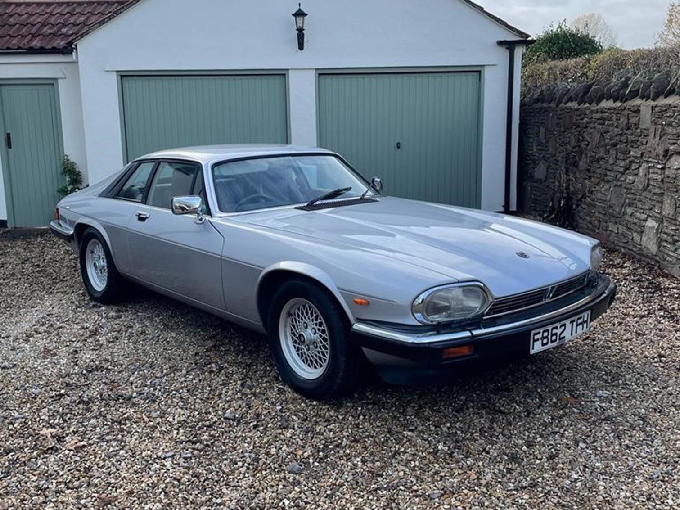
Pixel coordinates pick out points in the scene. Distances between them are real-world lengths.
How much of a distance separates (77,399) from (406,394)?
6.58ft

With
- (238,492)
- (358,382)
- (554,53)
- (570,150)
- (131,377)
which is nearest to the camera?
(238,492)

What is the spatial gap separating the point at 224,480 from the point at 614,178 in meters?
5.95

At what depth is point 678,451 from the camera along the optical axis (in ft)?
10.8

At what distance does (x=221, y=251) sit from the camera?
4181 millimetres

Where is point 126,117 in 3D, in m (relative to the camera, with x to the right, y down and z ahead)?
(-3.08, -1.99, 9.20)

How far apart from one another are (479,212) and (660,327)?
1.72 meters

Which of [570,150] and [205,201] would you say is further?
[570,150]

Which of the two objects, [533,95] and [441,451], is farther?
[533,95]

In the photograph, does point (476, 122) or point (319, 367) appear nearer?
point (319, 367)

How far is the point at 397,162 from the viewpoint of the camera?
31.7ft

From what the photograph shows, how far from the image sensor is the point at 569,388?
3995 mm

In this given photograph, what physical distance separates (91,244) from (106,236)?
0.49m

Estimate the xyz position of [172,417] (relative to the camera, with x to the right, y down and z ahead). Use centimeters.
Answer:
(-96, 93, 373)

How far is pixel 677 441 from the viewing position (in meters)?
3.39

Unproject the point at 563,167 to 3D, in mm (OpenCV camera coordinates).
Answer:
(2965, -1162, 8620)

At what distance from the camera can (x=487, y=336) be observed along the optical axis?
3.20 m

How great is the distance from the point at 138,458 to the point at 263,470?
0.65 m

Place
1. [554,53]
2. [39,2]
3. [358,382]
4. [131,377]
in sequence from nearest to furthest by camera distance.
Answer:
[358,382]
[131,377]
[39,2]
[554,53]

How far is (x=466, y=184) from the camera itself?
9841 millimetres

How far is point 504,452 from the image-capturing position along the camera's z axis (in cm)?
332

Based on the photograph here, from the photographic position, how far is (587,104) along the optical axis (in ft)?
26.4

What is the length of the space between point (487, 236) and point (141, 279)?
9.25ft
